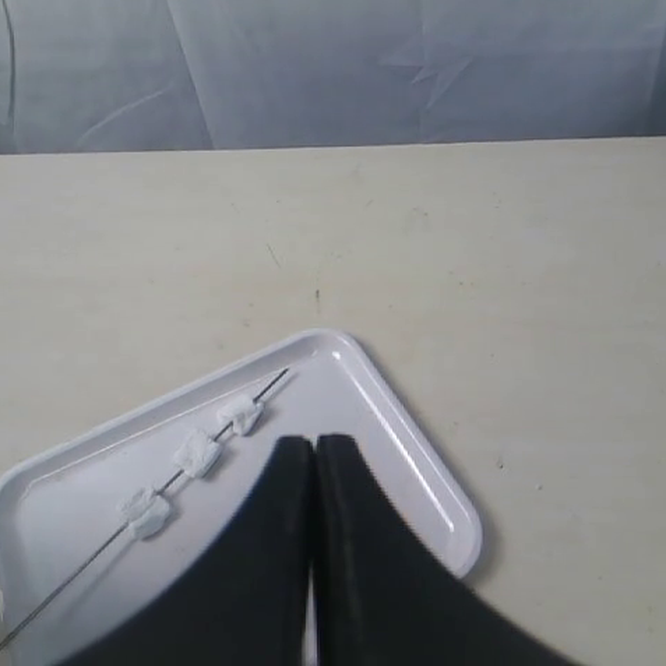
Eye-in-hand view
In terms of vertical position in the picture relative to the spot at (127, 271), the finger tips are further down.
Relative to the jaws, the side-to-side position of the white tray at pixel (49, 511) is 0.17 metres to the left.
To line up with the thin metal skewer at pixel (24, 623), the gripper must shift left.
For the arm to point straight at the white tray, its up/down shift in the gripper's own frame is 0.20 metres down.
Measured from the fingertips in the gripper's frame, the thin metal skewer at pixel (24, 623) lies 0.16 metres to the left, 0.23 metres down and 0.20 metres forward.
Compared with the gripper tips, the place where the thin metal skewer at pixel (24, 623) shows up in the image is lower.
